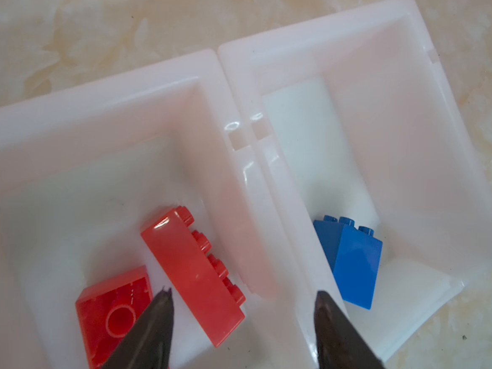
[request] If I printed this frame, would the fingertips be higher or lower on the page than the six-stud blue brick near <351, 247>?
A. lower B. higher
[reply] A. lower
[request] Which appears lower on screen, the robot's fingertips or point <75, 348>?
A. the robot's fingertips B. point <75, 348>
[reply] B. point <75, 348>
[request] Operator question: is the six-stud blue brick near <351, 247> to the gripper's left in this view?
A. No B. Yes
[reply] A. No
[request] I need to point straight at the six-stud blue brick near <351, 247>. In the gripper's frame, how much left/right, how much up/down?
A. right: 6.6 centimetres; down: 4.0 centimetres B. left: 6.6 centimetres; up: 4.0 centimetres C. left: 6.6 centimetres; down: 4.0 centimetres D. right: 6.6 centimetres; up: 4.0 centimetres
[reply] A. right: 6.6 centimetres; down: 4.0 centimetres
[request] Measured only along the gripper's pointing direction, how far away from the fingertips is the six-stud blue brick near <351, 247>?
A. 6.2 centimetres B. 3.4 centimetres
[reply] A. 6.2 centimetres
